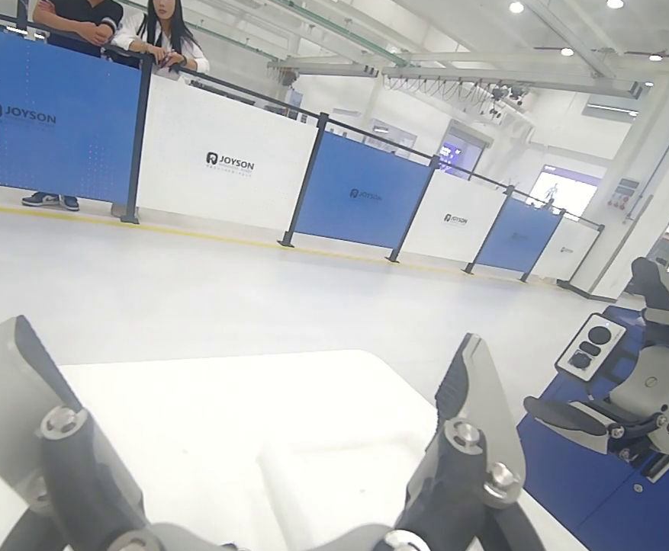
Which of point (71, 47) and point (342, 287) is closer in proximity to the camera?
point (71, 47)

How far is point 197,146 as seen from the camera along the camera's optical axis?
9.209 feet

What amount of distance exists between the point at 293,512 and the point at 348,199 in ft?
11.359

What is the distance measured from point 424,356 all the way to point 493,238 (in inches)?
116.22

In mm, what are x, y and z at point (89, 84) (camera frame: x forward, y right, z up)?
(2277, -1599, 1281)

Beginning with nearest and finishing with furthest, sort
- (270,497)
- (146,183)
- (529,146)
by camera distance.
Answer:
(270,497) → (146,183) → (529,146)

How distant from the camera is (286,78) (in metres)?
7.780

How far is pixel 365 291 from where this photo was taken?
3316 millimetres

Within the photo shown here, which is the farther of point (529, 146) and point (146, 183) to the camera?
point (529, 146)

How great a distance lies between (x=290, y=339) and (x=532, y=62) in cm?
634.8

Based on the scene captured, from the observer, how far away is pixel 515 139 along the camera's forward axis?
25.302ft

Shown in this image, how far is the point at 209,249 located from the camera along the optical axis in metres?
2.908

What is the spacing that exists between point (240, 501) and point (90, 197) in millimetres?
2936

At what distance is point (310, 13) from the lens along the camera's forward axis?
6.818m

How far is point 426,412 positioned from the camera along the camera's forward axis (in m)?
0.674

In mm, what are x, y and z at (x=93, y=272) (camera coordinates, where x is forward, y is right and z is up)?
(1924, -1383, 34)

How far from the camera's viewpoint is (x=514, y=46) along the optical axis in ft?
22.378

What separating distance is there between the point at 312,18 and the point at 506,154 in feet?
14.428

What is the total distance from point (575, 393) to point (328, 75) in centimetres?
777.8

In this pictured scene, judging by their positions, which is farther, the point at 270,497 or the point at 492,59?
the point at 492,59

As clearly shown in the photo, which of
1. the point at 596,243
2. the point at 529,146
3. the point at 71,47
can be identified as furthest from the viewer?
the point at 529,146

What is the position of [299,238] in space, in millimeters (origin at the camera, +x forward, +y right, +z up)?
(3961, -375, 388)

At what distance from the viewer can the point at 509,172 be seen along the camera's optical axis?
7.874 meters
